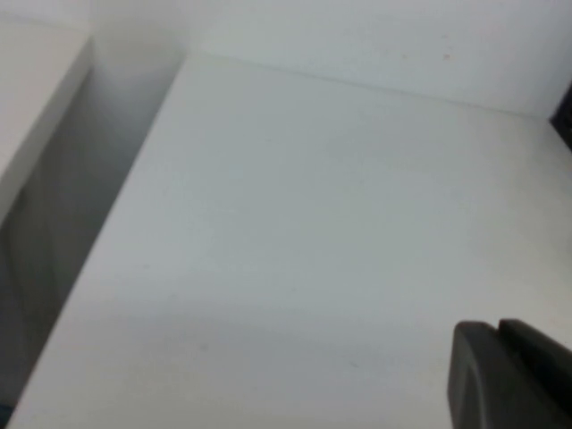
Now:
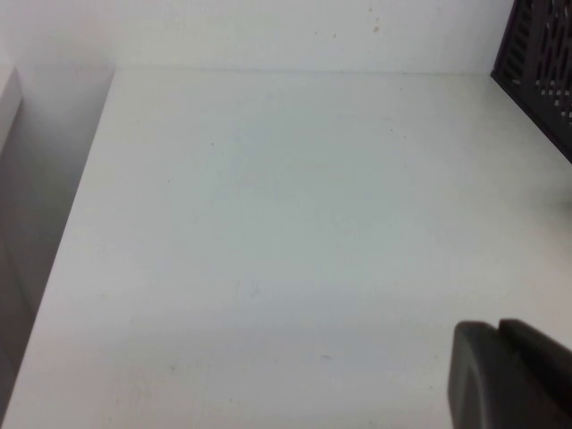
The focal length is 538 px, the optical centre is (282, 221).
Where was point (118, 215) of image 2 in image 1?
[176, 194]
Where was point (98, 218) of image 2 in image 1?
[157, 193]
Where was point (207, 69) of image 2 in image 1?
[274, 69]
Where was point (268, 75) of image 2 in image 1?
[332, 85]
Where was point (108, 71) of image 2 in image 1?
[179, 56]
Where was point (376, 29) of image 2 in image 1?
[447, 57]
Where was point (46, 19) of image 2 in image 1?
out of view
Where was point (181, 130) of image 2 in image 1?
[244, 124]
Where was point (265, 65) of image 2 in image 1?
[331, 75]
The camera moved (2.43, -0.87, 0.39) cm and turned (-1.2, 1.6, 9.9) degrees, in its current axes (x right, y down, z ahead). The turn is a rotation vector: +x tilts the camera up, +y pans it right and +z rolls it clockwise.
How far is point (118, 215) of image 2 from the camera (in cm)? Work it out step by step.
Same point in image 1: (176, 194)
Lens distortion: small
Corrected for the turn = (176, 194) rotated by (1.2, -1.6, -9.9) degrees = (156, 203)
Parallax in x = 156 - 118 = 38 px
Pixels from centre = 156 - 282 = -126 px
Depth = (focal length · move right - pixels from centre · move ahead) / parallax = (538 · 2.43 - (-126) · 0.39) / 38 = (1307.34 - (-49.14)) / 38 = 1356.48 / 38 = 35.7 cm
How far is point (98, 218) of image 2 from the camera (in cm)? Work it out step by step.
Same point in image 1: (157, 193)
Lens distortion: small
Corrected for the turn = (157, 193) rotated by (1.2, -1.6, -9.9) degrees = (137, 205)
Parallax in x = 137 - 98 = 39 px
Pixels from centre = 137 - 282 = -145 px
Depth = (focal length · move right - pixels from centre · move ahead) / parallax = (538 · 2.43 - (-145) · 0.39) / 39 = (1307.34 - (-56.55)) / 39 = 1363.89 / 39 = 35.0 cm
